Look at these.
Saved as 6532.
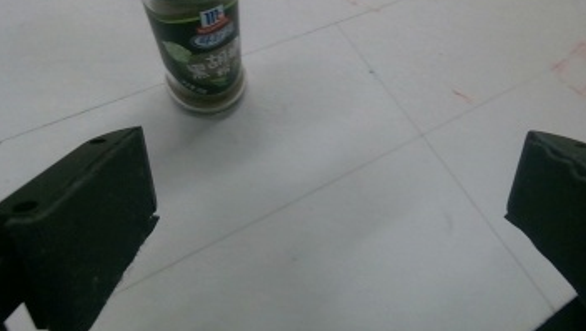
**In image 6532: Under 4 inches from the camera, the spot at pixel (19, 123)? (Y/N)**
N

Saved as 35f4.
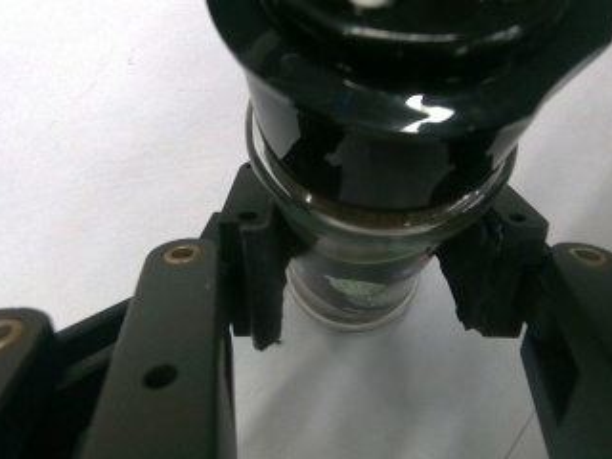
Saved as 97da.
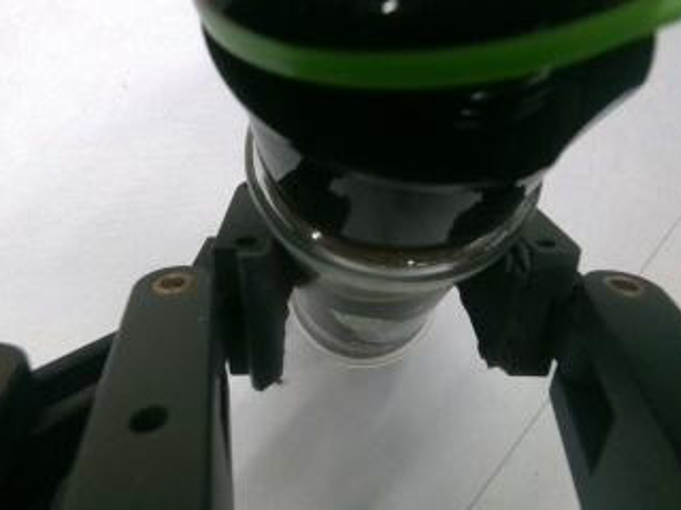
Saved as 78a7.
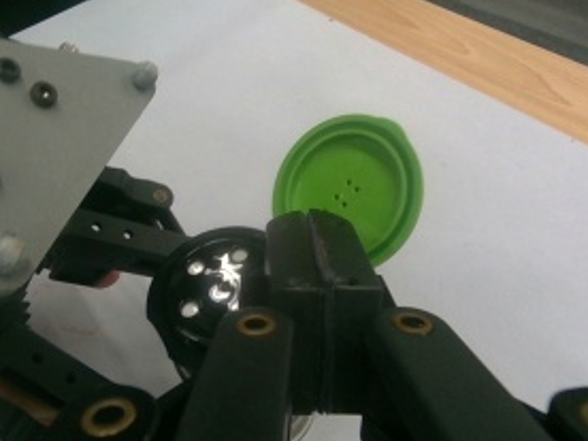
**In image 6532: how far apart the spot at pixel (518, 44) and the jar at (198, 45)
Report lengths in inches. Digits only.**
8.4

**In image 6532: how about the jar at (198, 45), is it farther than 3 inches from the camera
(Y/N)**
Y

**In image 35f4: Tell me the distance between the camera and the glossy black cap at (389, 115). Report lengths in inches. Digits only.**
1.3

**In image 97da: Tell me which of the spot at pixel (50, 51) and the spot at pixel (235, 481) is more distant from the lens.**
spot at pixel (50, 51)

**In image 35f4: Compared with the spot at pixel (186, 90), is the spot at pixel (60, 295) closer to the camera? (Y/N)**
Y

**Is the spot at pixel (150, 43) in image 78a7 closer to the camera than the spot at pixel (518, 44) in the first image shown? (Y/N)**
N

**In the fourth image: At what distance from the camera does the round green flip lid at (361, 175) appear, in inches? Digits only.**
4.7

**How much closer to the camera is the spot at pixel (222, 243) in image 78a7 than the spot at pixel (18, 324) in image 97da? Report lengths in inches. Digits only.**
1.1

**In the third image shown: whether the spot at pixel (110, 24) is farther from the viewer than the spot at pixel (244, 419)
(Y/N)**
Y

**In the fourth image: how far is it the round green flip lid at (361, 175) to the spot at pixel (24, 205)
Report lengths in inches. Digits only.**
3.2

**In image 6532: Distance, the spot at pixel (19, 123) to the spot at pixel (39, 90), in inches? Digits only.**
0.8

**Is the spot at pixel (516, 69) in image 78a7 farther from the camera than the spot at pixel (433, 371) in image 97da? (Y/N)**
Y

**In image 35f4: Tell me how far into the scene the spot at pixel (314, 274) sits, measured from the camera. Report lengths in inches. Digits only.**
3.1

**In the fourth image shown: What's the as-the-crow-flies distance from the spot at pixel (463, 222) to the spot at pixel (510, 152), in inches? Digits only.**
2.4

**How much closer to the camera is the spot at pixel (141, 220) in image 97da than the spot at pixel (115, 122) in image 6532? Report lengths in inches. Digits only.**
1.0

